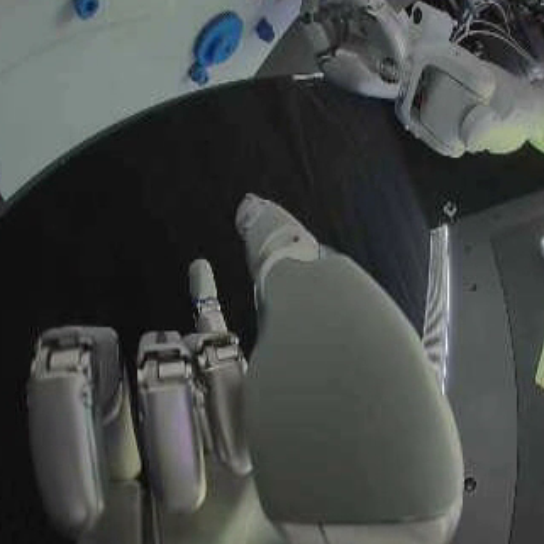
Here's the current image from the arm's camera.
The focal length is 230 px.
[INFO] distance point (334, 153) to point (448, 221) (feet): 7.2
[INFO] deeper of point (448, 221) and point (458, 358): point (448, 221)
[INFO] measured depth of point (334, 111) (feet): 4.3
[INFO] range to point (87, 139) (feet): 0.6
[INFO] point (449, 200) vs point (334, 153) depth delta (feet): 3.7
